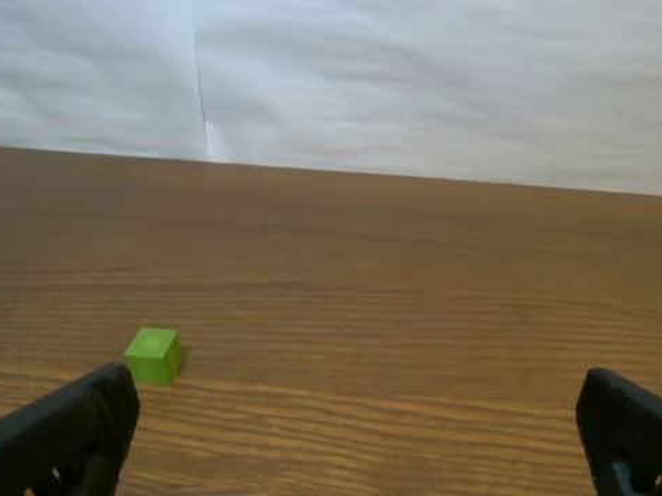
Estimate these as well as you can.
### Find the true width of the green cube located at x=153, y=350.
a: 34 millimeters
b: 62 millimeters
c: 112 millimeters
a: 34 millimeters

### What's the depth to the green cube located at x=153, y=350?
a: 79 millimeters
b: 305 millimeters
c: 155 millimeters
d: 40 millimeters
b: 305 millimeters

